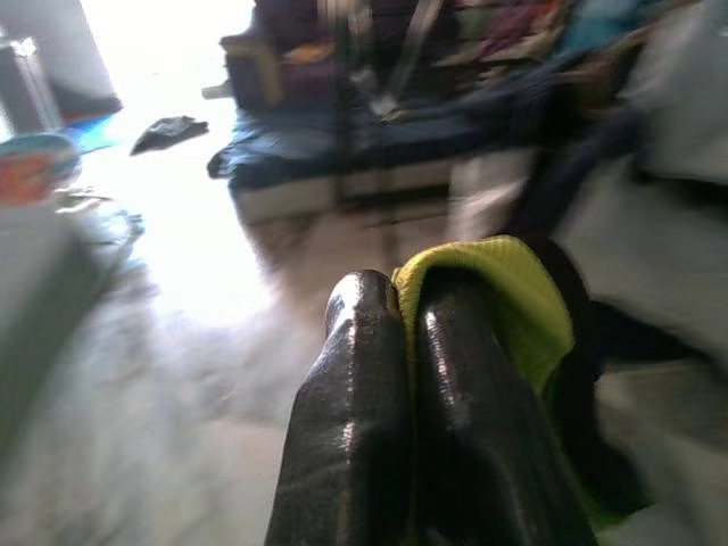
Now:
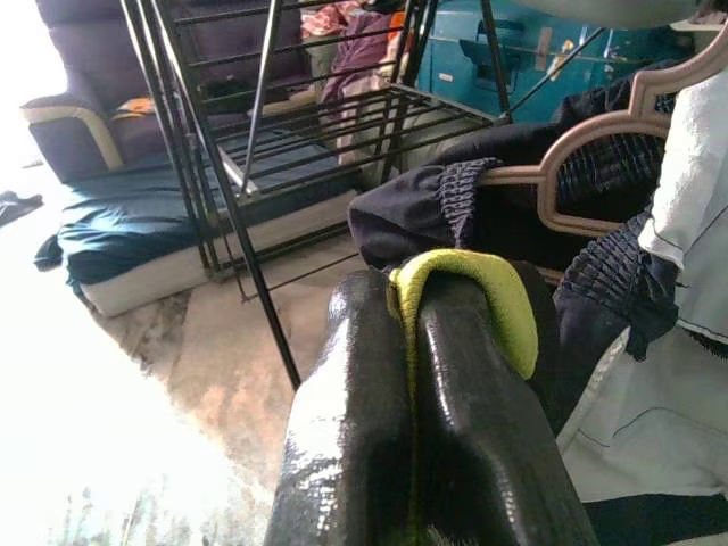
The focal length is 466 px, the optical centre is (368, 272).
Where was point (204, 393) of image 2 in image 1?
[314, 293]
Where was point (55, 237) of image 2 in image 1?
[222, 151]
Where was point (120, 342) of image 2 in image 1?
[256, 243]
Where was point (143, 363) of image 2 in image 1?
[272, 262]
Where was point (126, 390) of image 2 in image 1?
[256, 278]
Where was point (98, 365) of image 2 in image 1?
[238, 256]
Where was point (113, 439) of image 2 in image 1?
[242, 309]
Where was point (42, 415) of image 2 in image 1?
[195, 281]
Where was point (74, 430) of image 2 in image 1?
[215, 296]
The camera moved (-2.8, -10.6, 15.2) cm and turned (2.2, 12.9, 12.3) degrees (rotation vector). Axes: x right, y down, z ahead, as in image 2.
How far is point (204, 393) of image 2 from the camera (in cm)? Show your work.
In image 1: (314, 293)
Lens distortion: small
Without the rotation = (314, 293) rotated by (-2.2, -12.9, -12.3) degrees = (212, 336)
Shift in y = 336 - 393 = -57 px
Pixels from centre = 336 - 272 = 64 px
Depth = (focal length * move down - pixels from centre * move ahead) / shift = (466 * (-10.6) - 64 * 15.2) / (-57) = (-4939.6 - 972.8) / (-57) = -5912.4 / (-57) = 103.7 cm
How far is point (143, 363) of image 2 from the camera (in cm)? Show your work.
In image 1: (272, 262)
Lens distortion: small
Without the rotation = (272, 262) rotated by (-2.2, -12.9, -12.3) degrees = (158, 314)
Shift in y = 314 - 363 = -49 px
Pixels from centre = 314 - 272 = 42 px
Depth = (focal length * move down - pixels from centre * move ahead) / shift = (466 * (-10.6) - 42 * 15.2) / (-49) = (-4939.6 - 638.4) / (-49) = -5578 / (-49) = 113.8 cm
